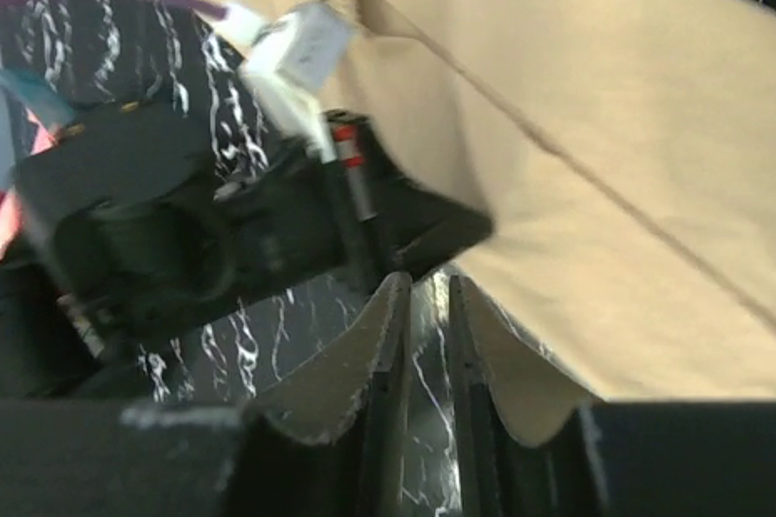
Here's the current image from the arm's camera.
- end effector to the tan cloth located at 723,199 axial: 13.3cm
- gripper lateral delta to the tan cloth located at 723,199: right: 14.9cm
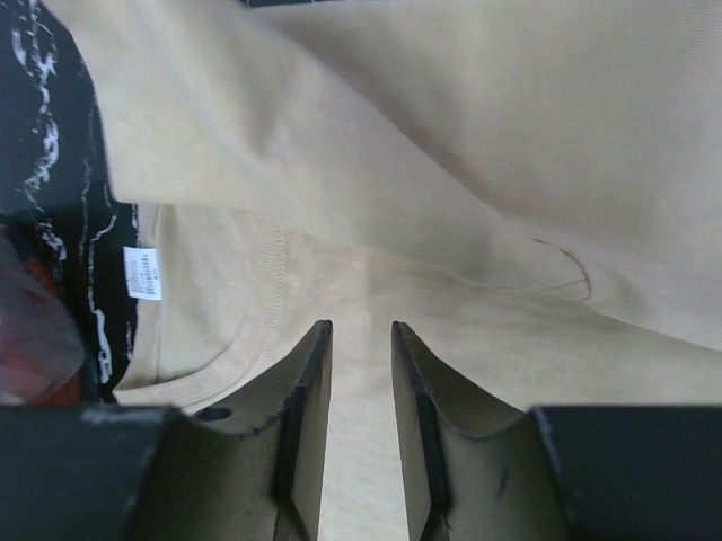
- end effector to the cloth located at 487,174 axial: 5.1cm
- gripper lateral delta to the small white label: left: 12.5cm
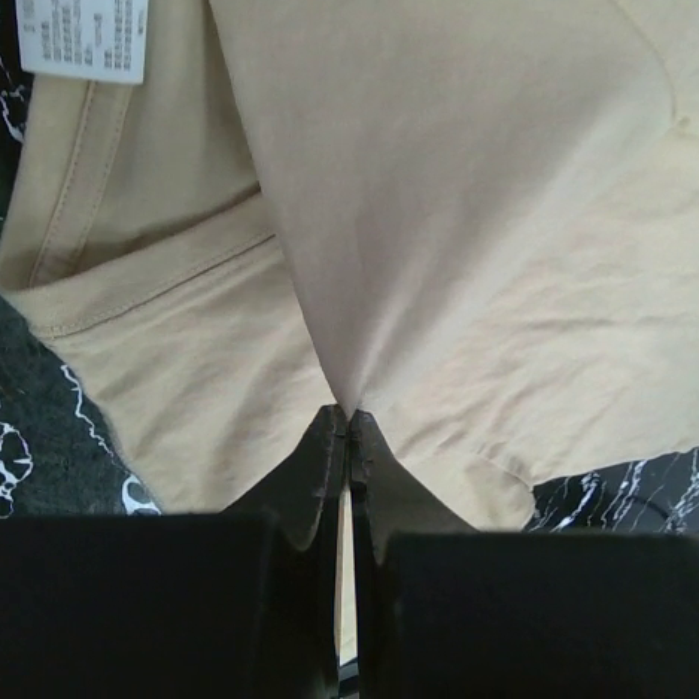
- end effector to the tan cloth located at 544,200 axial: 9.5cm
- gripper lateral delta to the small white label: left: 7.0cm
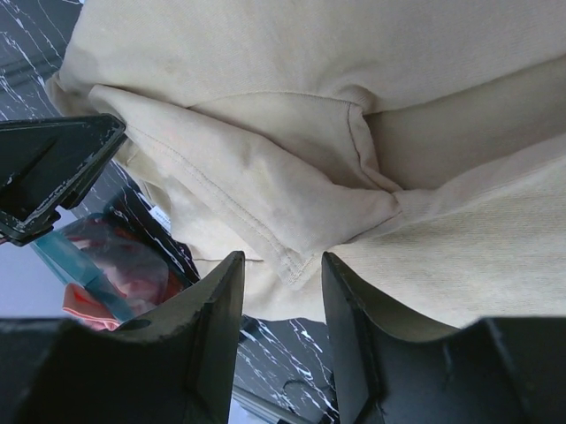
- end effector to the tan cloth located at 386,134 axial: 2.3cm
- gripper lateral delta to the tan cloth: right: 3.8cm
